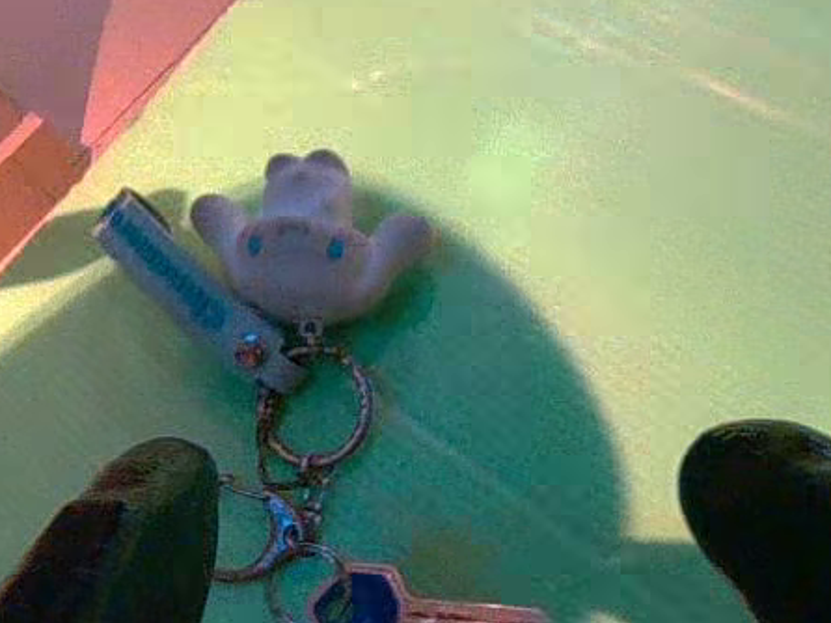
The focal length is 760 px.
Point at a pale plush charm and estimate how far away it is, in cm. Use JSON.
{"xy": [304, 239], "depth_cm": 15.2}
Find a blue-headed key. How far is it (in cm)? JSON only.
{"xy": [408, 618], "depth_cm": 14.3}
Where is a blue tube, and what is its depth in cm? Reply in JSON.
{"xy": [181, 286], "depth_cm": 16.3}
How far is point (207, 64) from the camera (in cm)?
20.2
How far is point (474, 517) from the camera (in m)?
0.15
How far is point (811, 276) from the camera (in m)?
0.16
